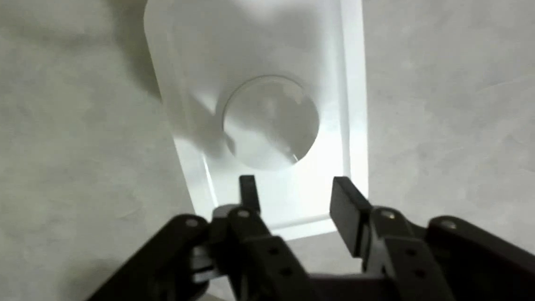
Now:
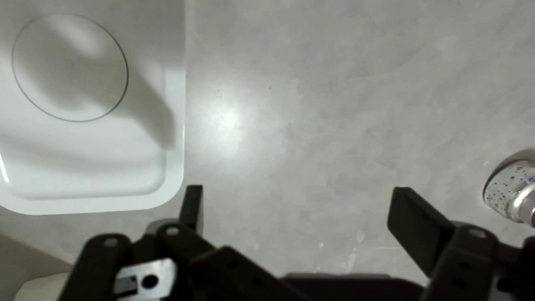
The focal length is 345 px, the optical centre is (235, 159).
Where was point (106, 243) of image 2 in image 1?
on the gripper
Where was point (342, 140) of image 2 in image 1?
[480, 152]
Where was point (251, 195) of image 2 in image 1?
hidden
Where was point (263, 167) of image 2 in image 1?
[396, 189]
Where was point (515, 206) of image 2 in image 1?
out of view
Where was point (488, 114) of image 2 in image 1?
out of view
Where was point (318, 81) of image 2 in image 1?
[448, 98]
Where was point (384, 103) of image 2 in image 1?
[524, 106]
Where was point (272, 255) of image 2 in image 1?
hidden
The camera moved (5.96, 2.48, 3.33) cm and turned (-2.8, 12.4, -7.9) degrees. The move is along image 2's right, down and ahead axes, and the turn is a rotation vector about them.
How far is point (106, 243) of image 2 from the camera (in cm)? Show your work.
Match in image 1: it moves with the camera, so can't triangulate
Estimated depth ≈ 10.5 cm
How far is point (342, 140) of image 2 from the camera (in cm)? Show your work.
Match in image 1: (480, 152)
Lens distortion: small
Corrected for the turn = (480, 152) rotated by (2.8, -12.4, 7.9) degrees = (381, 162)
Disparity in x = 381 - 342 = 39 px
Pixels from centre = 381 - 235 = 146 px
Depth = (focal length · move right - pixels from centre · move ahead) / disparity = (345 · 5.96 - 146 · 3.33) / 39 = (2056.2 - 486.18) / 39 = 1570.02 / 39 = 40.3 cm
